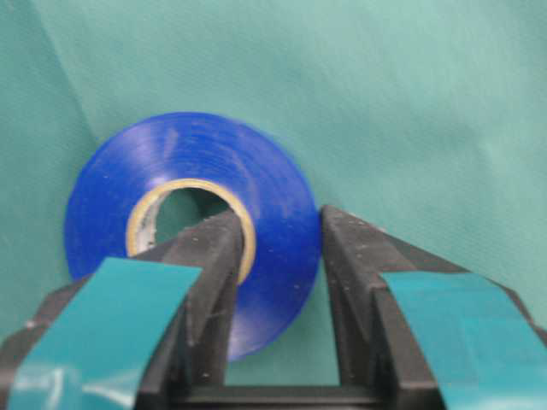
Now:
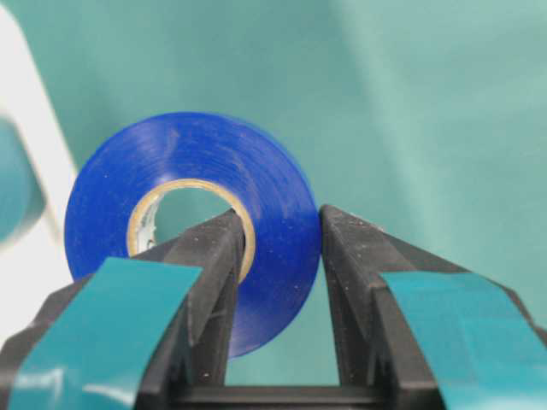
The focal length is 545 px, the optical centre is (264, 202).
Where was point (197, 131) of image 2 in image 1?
moved
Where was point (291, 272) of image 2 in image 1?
moved
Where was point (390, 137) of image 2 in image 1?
hidden
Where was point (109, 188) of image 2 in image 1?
moved
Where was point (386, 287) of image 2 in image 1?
on the gripper
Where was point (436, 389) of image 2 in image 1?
on the gripper
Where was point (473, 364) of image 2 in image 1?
on the gripper
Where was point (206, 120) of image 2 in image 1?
moved
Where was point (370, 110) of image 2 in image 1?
hidden
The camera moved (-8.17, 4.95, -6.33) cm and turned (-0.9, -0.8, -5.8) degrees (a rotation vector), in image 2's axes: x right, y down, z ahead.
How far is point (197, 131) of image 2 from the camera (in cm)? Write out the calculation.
In image 1: it moved, so can't triangulate
Depth by eye ≈ 15.3 cm
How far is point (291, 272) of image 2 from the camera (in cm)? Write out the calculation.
In image 1: it moved, so can't triangulate
Depth by eye ≈ 15.7 cm
